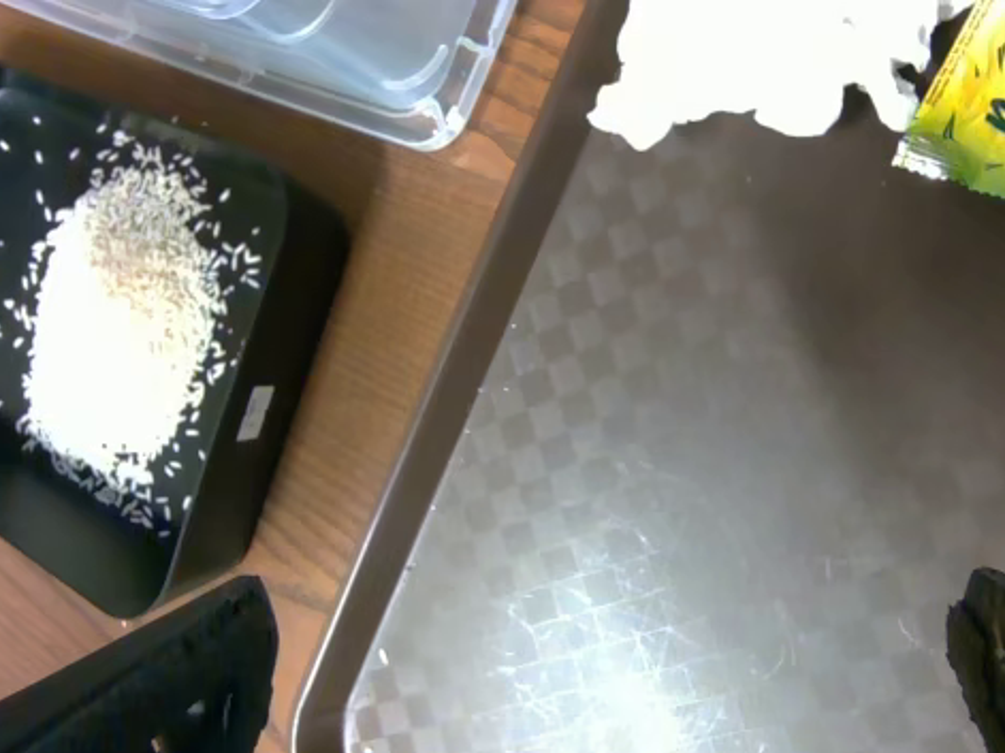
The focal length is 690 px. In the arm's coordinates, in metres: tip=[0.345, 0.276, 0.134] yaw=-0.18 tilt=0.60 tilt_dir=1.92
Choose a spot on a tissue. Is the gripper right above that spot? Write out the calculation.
Tissue: at (747, 52)
Spot straight below the gripper: (743, 520)
Offset right in the picture ≈ 0.008 m
Offset up in the picture ≈ 0.143 m
Picture right, in the arm's axes = (cos(yaw), sin(yaw)) = (cos(-0.18), sin(-0.18)) = (0.984, -0.179)
Picture up, in the arm's axes = (-sin(yaw), cos(yaw)) = (0.179, 0.984)
Move = offset right * picture right + offset up * picture up = 0.008 * (0.984, -0.179) + 0.143 * (0.179, 0.984) = (0.033, 0.139) m
Goal = tip + move = (0.345, 0.276) + (0.033, 0.139) = (0.378, 0.415) m
Length of the move = sqrt(0.033^2 + 0.139^2) = 0.143 m
Lined up (within 0.02 m)? 0.143 >= 0.02, so no
